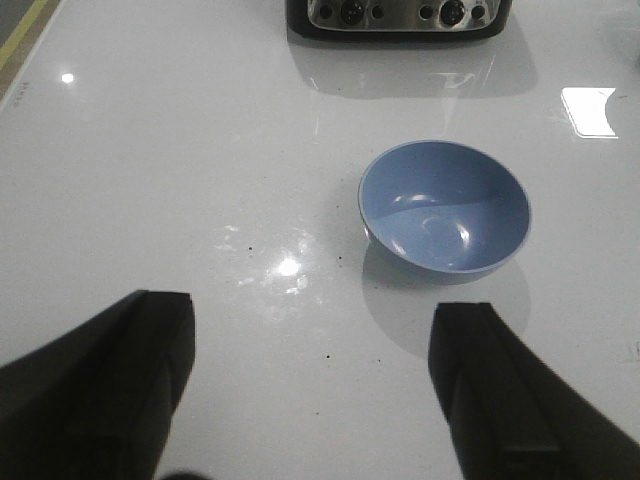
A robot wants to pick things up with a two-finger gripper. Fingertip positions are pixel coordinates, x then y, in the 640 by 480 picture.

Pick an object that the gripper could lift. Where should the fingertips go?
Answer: [[381, 300], [414, 247]]

